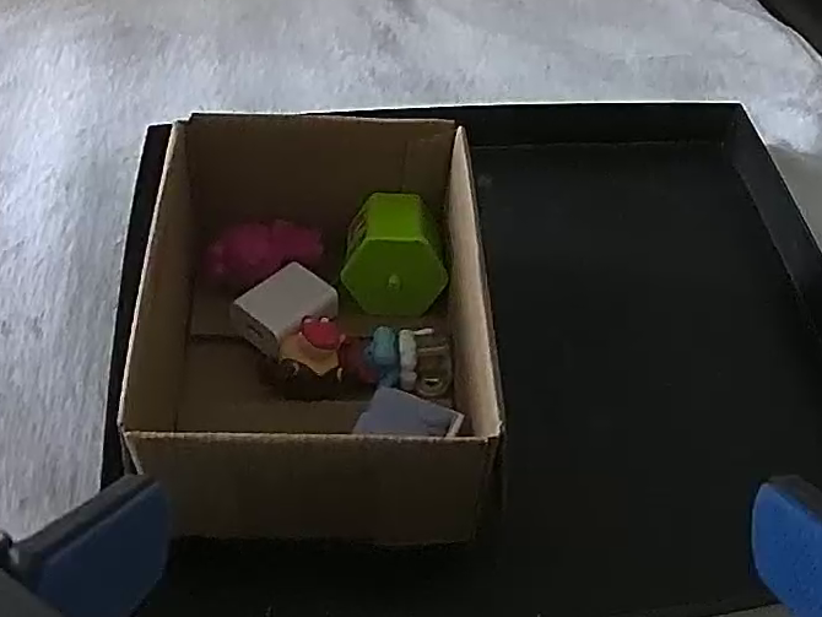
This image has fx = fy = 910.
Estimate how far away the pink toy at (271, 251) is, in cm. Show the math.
Physical span ≈ 6.5 cm
Edges: (201, 266), (323, 241)
Apparent span = √((323 − 201)² + (266 − 241)²) = 125 px
Distance from the camera = focal length × physical span / apparent span = 910 × 6.5 / 125 = 47.3 cm
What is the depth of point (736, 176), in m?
0.592
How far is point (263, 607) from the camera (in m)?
0.360
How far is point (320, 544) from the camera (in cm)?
38.5
